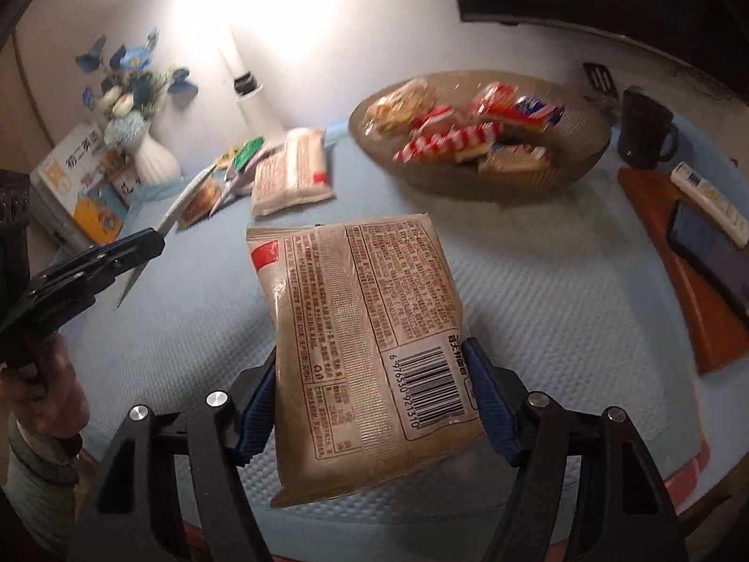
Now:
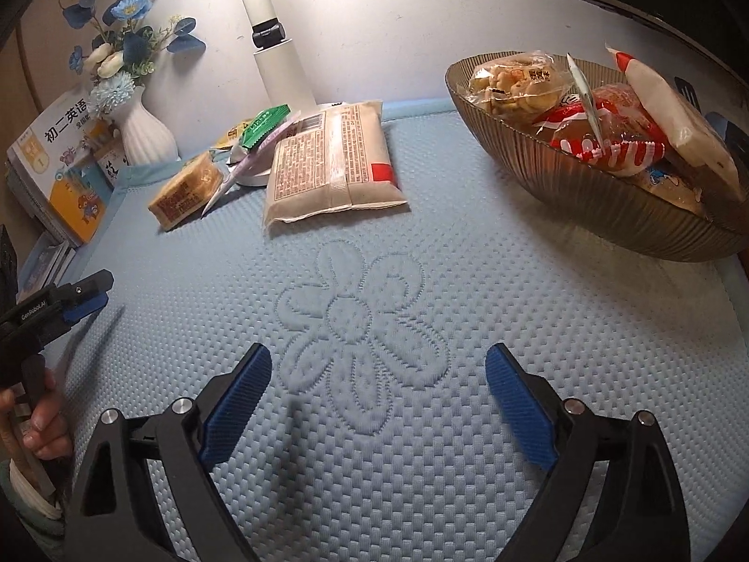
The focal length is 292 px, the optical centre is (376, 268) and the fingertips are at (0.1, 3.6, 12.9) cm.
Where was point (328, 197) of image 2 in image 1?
[287, 196]
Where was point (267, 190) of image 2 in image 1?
[252, 195]
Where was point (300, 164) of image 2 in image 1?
[271, 177]
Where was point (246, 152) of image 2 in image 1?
[236, 172]
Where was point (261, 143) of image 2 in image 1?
[246, 165]
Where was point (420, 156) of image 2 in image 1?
[348, 163]
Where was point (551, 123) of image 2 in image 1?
[417, 129]
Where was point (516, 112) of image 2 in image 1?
[392, 129]
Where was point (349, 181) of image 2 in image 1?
[299, 186]
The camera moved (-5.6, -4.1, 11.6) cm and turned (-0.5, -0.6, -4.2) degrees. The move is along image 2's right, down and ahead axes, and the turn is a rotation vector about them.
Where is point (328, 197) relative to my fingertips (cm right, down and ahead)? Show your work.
Match in image 1: (287, 196)
Lens distortion: too large to triangulate
Depth by eye ≈ 18.9 cm
Right of the camera ≈ -3.2 cm
Down from the camera ≈ -4.8 cm
From the fingertips = (right, down, depth) - fingertips = (-3.2, -4.8, 18.9) - (0.1, 3.6, 12.9) = (-3.3, -8.4, 6.0) cm
Would the fingertips close on that exact spot? no
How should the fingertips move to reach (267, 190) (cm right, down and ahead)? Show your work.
Match in image 1: (252, 195)
Lens distortion: small
With the camera's turn undone = (252, 195) rotated by (0.5, 0.6, 4.2) degrees = (261, 184)
Disparity in x = 261 - 267 = -6 px, too small to triangulate
Depth by eye ≈ 20.2 cm
Right of the camera ≈ -8.1 cm
Down from the camera ≈ -5.9 cm
From the fingertips = (right, down, depth) - fingertips = (-8.1, -5.9, 20.2) - (0.1, 3.6, 12.9) = (-8.2, -9.5, 7.3) cm
Would the fingertips close on that exact spot? no
